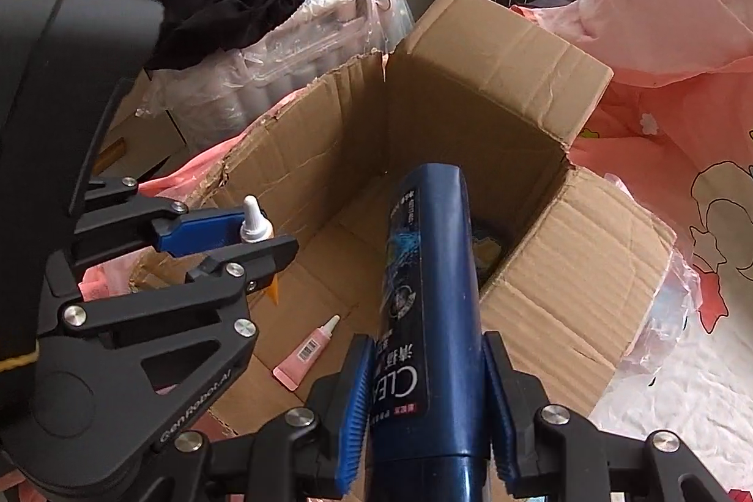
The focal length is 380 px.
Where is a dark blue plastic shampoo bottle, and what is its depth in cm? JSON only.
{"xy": [433, 321], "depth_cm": 10.1}
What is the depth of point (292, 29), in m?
0.37
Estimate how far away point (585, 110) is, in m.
0.23
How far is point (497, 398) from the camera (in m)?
0.09
